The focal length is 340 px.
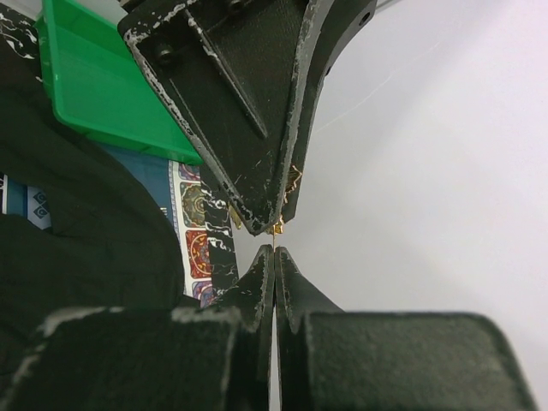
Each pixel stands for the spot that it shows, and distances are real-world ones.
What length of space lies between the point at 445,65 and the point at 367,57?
16.5 centimetres

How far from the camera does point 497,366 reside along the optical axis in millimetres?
31

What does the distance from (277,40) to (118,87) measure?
2.234 ft

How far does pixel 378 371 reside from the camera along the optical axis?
0.101 feet

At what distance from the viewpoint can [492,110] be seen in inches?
23.80

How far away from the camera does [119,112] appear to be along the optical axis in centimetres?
66.8

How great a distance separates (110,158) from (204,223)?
0.272 metres

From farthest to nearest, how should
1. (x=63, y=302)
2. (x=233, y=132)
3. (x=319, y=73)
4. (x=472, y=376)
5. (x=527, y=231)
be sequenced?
(x=527, y=231) > (x=63, y=302) > (x=319, y=73) > (x=233, y=132) > (x=472, y=376)

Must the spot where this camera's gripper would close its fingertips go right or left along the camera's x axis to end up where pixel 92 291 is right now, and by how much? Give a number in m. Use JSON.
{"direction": "left", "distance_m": 0.276}

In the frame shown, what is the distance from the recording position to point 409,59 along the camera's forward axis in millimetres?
692

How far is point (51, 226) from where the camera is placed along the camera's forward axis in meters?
0.483

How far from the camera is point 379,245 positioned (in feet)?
2.225

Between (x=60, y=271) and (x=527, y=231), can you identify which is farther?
(x=527, y=231)

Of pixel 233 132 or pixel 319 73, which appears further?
pixel 319 73

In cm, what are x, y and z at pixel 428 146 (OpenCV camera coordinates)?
(29.6, -12.2, 65.3)

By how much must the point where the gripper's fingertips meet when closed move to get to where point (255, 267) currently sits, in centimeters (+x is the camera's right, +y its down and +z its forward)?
(-0.6, 0.0, -3.5)

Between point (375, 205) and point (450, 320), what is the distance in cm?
68.5

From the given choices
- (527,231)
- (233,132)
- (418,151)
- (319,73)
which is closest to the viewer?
(233,132)

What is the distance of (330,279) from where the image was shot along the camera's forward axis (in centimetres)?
72.4

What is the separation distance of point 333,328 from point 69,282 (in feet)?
1.761

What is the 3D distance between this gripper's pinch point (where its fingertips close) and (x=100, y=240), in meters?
0.473

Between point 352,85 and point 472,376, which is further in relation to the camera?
point 352,85

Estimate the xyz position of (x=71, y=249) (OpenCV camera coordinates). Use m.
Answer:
(-0.300, 0.059, 0.484)

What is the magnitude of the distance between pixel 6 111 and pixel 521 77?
0.835m

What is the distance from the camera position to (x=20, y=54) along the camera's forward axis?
533 millimetres

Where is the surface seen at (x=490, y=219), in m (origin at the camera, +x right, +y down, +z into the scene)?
(0.375, 0.018, 0.586)

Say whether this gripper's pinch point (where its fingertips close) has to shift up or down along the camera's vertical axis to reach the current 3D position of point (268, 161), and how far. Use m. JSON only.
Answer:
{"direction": "up", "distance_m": 0.037}
